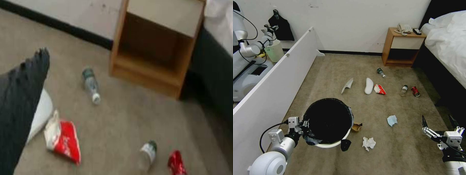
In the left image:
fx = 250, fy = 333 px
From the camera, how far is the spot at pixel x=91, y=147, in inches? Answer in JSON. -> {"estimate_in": 34.4}
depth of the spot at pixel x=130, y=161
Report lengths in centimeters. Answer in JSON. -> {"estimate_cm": 88.0}
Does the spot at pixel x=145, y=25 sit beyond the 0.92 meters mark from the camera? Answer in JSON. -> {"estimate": true}
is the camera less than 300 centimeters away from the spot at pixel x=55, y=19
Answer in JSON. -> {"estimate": true}
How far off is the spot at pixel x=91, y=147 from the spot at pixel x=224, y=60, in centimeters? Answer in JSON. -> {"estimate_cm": 60.6}
